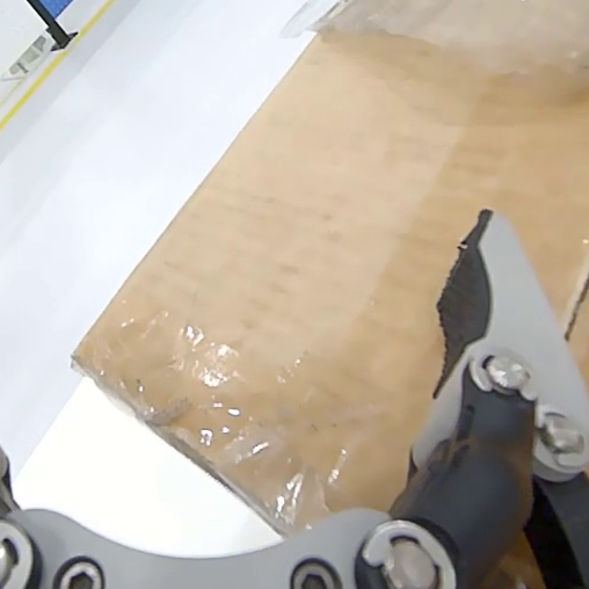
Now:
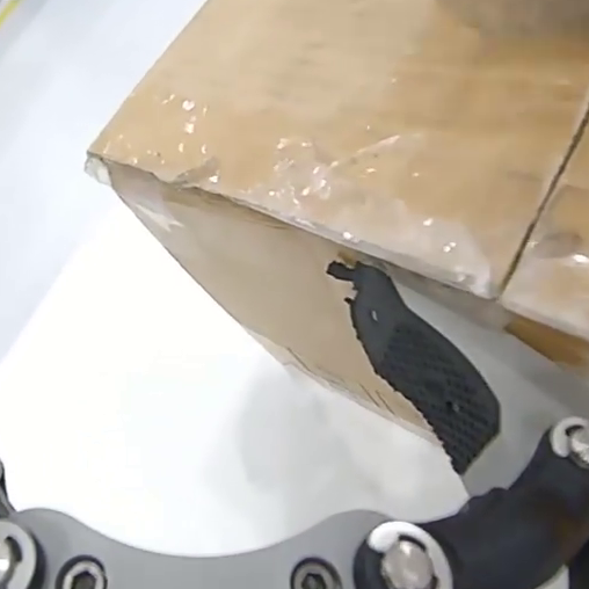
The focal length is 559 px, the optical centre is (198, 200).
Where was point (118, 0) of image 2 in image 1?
[162, 54]
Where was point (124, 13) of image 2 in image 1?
[168, 66]
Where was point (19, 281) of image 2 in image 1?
[59, 325]
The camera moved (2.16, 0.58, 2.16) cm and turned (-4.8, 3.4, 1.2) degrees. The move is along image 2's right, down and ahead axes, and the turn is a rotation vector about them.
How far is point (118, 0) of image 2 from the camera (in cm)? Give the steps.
Match in image 1: (162, 54)
Lens distortion: small
Corrected for the turn = (162, 54) rotated by (4.8, -3.4, -1.2) degrees = (123, 3)
Parallax in x = 123 − 118 = 5 px, too small to triangulate
Depth by eye ≈ 222.4 cm
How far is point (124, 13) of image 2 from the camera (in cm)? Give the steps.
Match in image 1: (168, 66)
Lens distortion: small
Corrected for the turn = (168, 66) rotated by (4.8, -3.4, -1.2) degrees = (130, 16)
Parallax in x = 130 − 124 = 6 px, too small to triangulate
Depth by eye ≈ 214.5 cm
